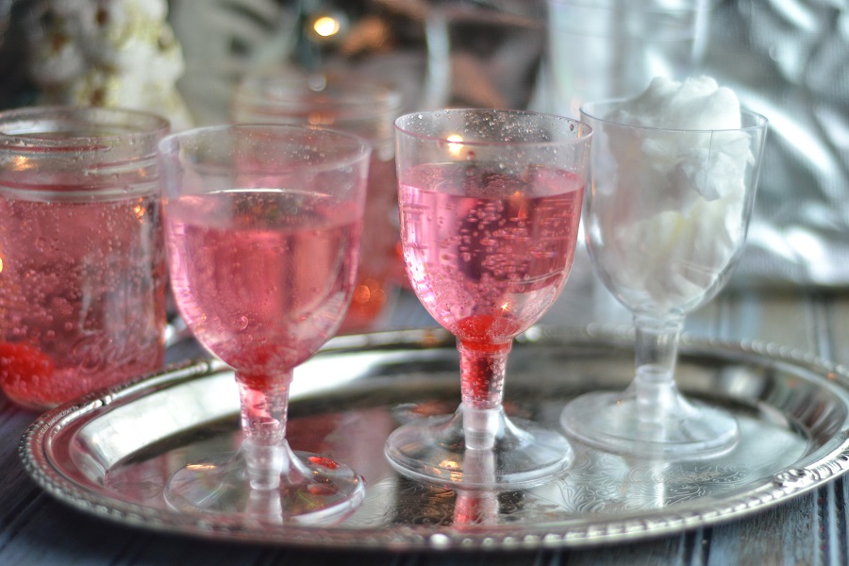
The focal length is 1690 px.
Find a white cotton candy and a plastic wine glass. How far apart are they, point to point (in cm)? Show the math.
White cotton candy: at (674, 191), depth: about 57.4 cm
Plastic wine glass: at (264, 298), depth: about 52.1 cm
Offset in the image plane: about 13.9 cm
Depth offset = 57.4 - 52.1 = 5.3 cm
Total distance = sqrt(offset in the image plane^2 + depth offset^2) = sqrt(13.9^2 + 5.3^2) = 14.9 cm
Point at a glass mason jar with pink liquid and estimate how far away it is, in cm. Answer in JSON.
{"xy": [357, 120], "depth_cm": 71.4}
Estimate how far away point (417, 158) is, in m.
0.550
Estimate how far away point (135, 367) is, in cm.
63.3
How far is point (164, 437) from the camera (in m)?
0.598
